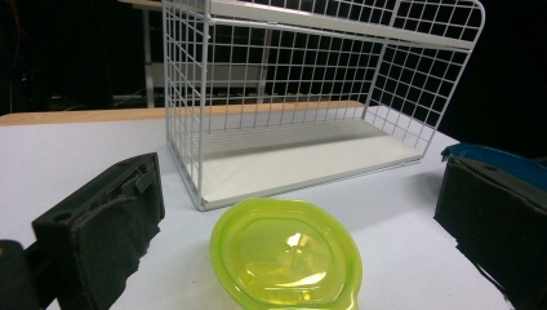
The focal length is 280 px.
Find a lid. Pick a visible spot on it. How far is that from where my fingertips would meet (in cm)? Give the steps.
Where the fingertips would meet: pixel (297, 173), depth ≈ 11.4 cm
Lid: pixel (285, 258), depth ≈ 19.4 cm
Ahead = object depth - fingertip depth = 19.4 - 11.4 = 8.0 cm
Right of the fingertips ≈ -0.1 cm
Down from the fingertips ≈ 6.4 cm
Straight-line distance = √(ahead² + right² + down²) = √(8.0² + (-0.1)² + 6.4²) = 10.2 cm
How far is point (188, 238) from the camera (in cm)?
26.7
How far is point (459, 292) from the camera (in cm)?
26.0
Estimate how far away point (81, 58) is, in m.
1.598
